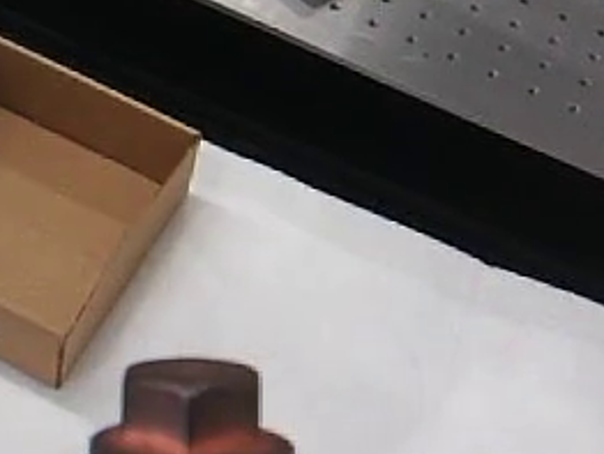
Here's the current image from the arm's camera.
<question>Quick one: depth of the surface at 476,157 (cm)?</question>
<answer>Around 65.3 cm</answer>
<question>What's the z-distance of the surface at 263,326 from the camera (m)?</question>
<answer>Around 0.592 m</answer>
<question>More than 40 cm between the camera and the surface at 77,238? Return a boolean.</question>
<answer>True</answer>
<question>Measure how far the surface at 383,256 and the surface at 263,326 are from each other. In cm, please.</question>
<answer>Around 8.6 cm</answer>
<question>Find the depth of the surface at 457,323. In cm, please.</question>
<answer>Around 62.0 cm</answer>
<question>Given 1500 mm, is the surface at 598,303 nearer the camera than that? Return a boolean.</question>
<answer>True</answer>
